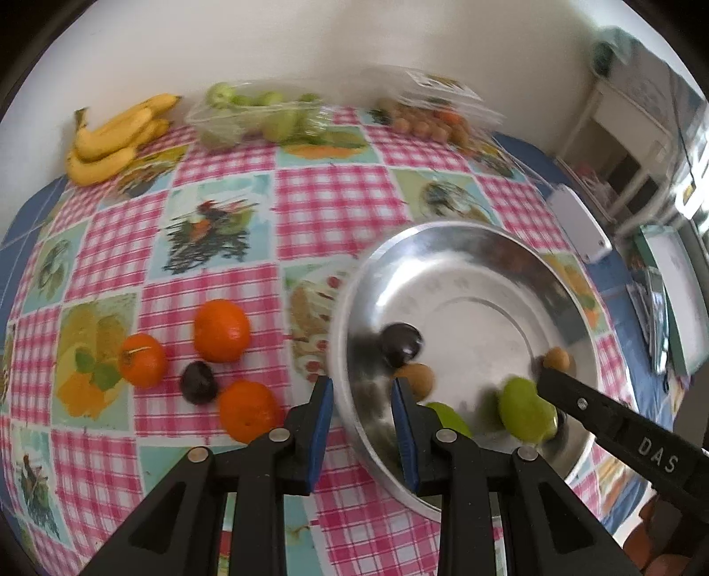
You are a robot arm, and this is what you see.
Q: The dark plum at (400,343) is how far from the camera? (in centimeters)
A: I'd estimate 16.4 centimeters.
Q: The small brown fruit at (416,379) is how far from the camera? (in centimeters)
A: I'd estimate 15.6 centimeters.
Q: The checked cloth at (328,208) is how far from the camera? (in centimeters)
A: I'd estimate 23.6 centimeters.
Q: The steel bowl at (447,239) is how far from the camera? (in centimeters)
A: I'd estimate 21.1 centimeters.
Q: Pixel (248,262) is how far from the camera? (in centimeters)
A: I'd estimate 19.9 centimeters.
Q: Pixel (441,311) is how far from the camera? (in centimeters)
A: I'd estimate 20.5 centimeters.
